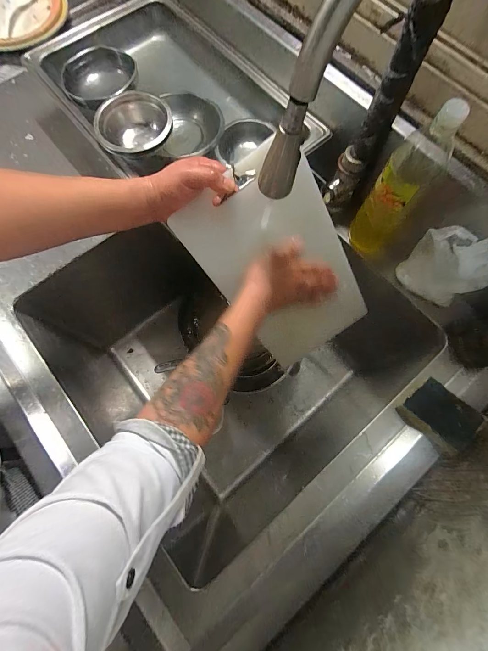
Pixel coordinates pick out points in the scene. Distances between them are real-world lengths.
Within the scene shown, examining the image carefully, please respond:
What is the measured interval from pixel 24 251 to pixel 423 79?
609 mm

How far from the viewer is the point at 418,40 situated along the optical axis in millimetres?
328

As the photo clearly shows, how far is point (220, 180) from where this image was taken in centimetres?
39.2

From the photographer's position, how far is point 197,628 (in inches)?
15.82

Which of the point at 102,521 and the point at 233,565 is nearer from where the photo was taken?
the point at 102,521

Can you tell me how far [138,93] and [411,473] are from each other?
786 millimetres

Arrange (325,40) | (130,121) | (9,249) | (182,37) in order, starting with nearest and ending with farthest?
(325,40), (9,249), (130,121), (182,37)

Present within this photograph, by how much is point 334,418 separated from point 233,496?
1.186ft

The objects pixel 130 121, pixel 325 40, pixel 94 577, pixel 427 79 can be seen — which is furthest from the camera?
pixel 130 121

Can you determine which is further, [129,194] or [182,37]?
[182,37]

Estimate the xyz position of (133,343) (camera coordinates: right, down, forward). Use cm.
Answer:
(-36.7, 5.9, 93.0)

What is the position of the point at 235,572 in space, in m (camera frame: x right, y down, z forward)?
(-0.013, 0.374, 0.424)

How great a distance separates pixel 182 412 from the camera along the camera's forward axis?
1.132ft

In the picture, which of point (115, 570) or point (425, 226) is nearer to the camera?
point (115, 570)

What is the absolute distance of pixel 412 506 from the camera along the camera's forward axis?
16.98 inches

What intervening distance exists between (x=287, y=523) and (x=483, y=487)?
273 millimetres

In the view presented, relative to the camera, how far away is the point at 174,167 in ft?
1.312

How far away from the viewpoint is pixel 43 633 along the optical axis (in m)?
0.159

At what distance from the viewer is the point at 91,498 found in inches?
9.05

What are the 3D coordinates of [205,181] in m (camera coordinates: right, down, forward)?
(-0.054, -0.203, 0.393)

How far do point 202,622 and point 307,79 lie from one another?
2.259ft

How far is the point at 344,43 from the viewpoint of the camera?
44.7cm

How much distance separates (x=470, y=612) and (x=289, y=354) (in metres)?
0.446
